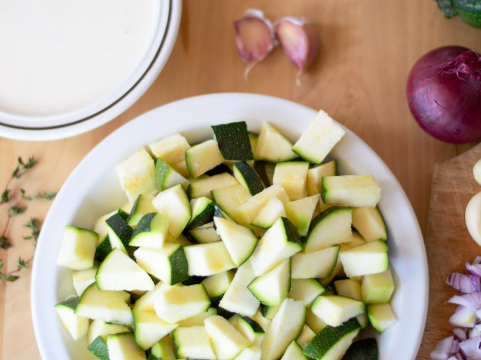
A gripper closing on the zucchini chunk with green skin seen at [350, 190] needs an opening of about 0.018 m.
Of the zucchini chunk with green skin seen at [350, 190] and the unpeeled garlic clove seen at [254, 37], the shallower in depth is the zucchini chunk with green skin.
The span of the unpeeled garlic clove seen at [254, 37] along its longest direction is 0.048 m.
